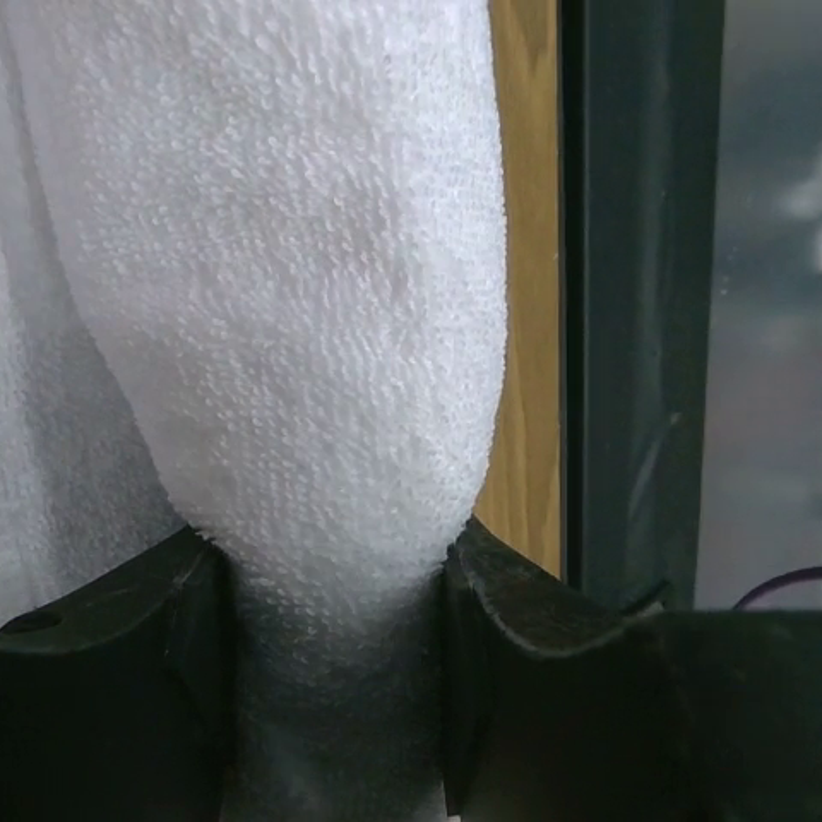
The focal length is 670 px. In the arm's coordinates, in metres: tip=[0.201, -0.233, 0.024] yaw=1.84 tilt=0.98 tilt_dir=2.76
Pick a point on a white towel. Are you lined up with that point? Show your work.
White towel: at (257, 180)
Going straight down, the gripper lands at: (289, 477)
Error right in the picture ≈ -0.039 m
Error up in the picture ≈ 0.057 m
Picture right, in the arm's axes = (cos(yaw), sin(yaw)) = (cos(1.84), sin(1.84)) = (-0.266, 0.964)
Picture up, in the arm's axes = (-sin(yaw), cos(yaw)) = (-0.964, -0.266)
Move = error right * picture right + error up * picture up = -0.039 * (-0.266, 0.964) + 0.057 * (-0.964, -0.266) = (-0.045, -0.053) m
New position = tip + move = (0.201, -0.233) + (-0.045, -0.053) = (0.156, -0.286) m
Distance to move = sqrt((-0.045)^2 + (-0.053)^2) = 0.070 m
Lined up (within 0.02 m)? 0.070 >= 0.02, so no
